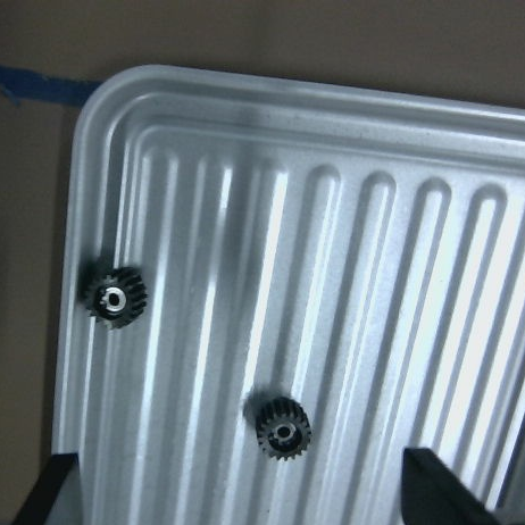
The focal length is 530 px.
**In this image, is the ribbed metal tray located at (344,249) less than 20 cm from the tips of the fingers?**
yes

**By how much, and which way, is the small black bearing gear located at (283,426) off to the side of the gripper, in cm? Roughly is fine.**
right 2 cm

**gripper pushed 3 cm where it points... still short of the small black bearing gear located at (283,426)?**
yes

